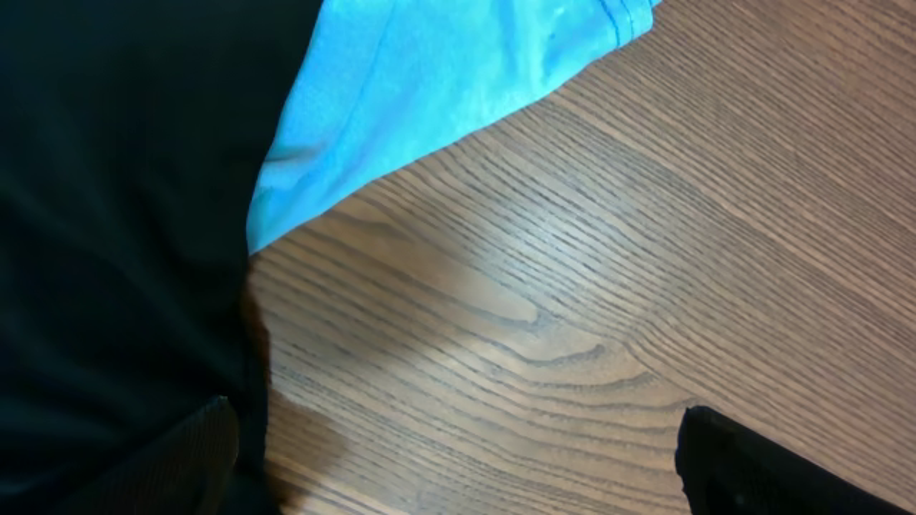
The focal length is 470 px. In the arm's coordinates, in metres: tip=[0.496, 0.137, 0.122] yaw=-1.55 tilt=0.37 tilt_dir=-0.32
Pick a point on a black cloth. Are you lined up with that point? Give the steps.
Black cloth: at (116, 215)
Where the gripper would land: (423, 301)
Offset right in the picture ≈ -0.118 m
Offset up in the picture ≈ 0.039 m
Picture right, in the arm's axes = (cos(yaw), sin(yaw)) = (cos(-1.55), sin(-1.55)) = (0.021, -1.000)
Picture up, in the arm's axes = (-sin(yaw), cos(yaw)) = (1.000, 0.021)
Move = offset right · picture right + offset up · picture up = -0.118 · (0.021, -1.000) + 0.039 · (1.000, 0.021) = (0.037, 0.119) m
Goal = tip + move = (0.496, 0.137) + (0.037, 0.119) = (0.533, 0.256) m
Length of the move = √(0.037² + 0.119²) = 0.125 m
Lined up (within 0.02 m)? 0.125 ≥ 0.02, so no
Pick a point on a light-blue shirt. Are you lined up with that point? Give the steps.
Light-blue shirt: at (428, 86)
Where the gripper would land: (423, 301)
Offset right in the picture ≈ 0.002 m
Offset up in the picture ≈ 0.096 m
Picture right, in the arm's axes = (cos(yaw), sin(yaw)) = (cos(-1.55), sin(-1.55)) = (0.021, -1.000)
Picture up, in the arm's axes = (-sin(yaw), cos(yaw)) = (1.000, 0.021)
Move = offset right · picture right + offset up · picture up = 0.002 · (0.021, -1.000) + 0.096 · (1.000, 0.021) = (0.096, 0.000) m
Goal = tip + move = (0.496, 0.137) + (0.096, 0.000) = (0.592, 0.137) m
Length of the move = √(0.096² + 0.000²) = 0.096 m
Lined up (within 0.02 m)? 0.096 ≥ 0.02, so no
